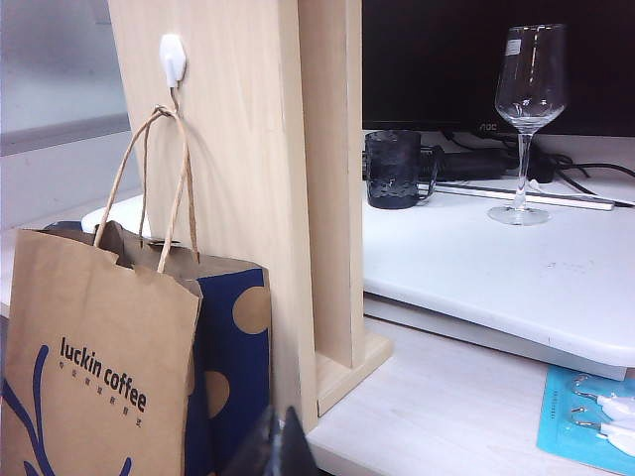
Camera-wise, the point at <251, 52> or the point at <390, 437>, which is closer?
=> the point at <251, 52>
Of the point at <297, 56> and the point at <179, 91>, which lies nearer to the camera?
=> the point at <297, 56>
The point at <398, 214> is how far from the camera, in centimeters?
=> ~60.9 centimeters
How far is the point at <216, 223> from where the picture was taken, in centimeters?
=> ~33.9 centimeters
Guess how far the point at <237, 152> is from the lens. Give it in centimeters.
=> ~30.1 centimeters
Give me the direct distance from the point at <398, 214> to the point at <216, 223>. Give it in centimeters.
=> ~32.6 centimeters
